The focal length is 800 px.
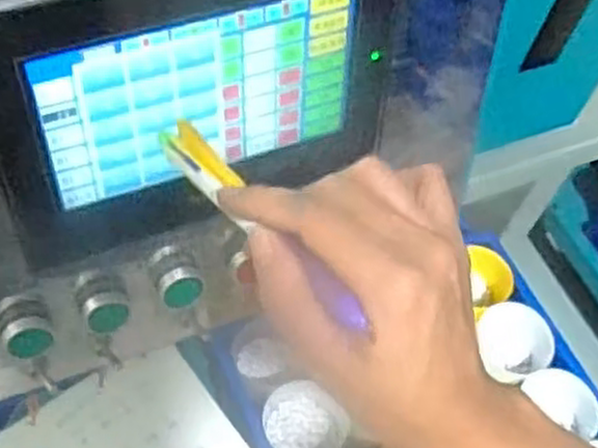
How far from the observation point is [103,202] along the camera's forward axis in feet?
1.295

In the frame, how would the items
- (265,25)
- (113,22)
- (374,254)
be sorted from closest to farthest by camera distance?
(374,254), (113,22), (265,25)

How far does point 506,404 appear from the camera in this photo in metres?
0.329

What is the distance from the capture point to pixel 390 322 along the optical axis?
29.7 centimetres

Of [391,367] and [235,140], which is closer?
[391,367]

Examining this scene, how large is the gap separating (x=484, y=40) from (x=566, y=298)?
51.2 cm

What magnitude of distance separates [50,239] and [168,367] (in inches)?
8.50

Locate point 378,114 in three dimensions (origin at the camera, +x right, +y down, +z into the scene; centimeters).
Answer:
(4.3, -5.9, 44.3)

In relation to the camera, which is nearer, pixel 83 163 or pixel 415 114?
pixel 83 163

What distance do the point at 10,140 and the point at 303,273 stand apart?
0.148 metres

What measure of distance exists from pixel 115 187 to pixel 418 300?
0.170 meters

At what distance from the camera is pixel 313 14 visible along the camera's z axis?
14.98 inches

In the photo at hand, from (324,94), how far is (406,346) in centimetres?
16.3

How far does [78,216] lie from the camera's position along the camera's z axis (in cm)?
39.3

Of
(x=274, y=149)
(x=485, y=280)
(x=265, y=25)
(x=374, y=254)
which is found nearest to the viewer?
(x=374, y=254)

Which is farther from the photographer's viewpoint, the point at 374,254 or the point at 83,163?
the point at 83,163

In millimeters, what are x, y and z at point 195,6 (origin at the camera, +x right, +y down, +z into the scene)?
(-45, -95, 350)

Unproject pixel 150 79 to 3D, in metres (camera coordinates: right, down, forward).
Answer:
(-0.068, -0.065, 0.360)

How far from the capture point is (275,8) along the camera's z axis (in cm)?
36.9

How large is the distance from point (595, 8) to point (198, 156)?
0.325 m

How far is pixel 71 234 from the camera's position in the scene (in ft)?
1.303

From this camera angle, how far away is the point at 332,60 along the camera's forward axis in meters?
0.403

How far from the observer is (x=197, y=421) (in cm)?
57.3
